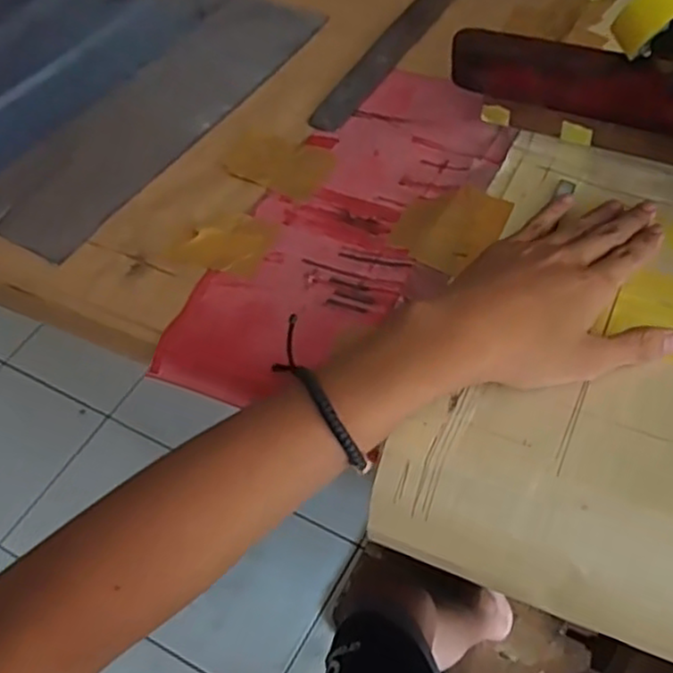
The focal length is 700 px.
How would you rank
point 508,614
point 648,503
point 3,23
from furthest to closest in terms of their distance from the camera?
point 508,614 → point 3,23 → point 648,503

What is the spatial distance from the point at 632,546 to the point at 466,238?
208 millimetres

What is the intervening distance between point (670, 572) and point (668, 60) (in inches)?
10.79

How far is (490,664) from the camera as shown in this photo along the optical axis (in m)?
1.071

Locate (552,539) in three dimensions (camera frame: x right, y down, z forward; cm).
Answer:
(10.8, 10.2, 33.4)

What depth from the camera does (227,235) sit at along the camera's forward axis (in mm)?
472

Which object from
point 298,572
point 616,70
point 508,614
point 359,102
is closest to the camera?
point 616,70

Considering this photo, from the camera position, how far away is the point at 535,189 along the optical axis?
45.4 cm

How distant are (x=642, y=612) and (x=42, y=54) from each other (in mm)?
605

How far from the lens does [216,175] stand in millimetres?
505

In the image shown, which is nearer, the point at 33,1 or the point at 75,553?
the point at 75,553

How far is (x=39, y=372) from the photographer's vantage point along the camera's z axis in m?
1.592

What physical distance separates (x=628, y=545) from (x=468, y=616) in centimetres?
65.5

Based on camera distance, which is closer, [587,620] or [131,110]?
[587,620]

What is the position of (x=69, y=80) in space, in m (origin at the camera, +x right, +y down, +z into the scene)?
(-0.207, -0.201, 0.594)

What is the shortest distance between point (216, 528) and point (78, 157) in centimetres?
32.3

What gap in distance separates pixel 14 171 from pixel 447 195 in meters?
0.308

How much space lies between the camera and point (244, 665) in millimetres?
1146

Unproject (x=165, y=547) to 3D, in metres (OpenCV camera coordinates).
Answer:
(-0.075, 0.096, 0.324)

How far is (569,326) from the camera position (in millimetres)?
354

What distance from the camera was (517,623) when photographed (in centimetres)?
109.4

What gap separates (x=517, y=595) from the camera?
0.349 m

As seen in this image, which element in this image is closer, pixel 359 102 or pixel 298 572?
pixel 359 102
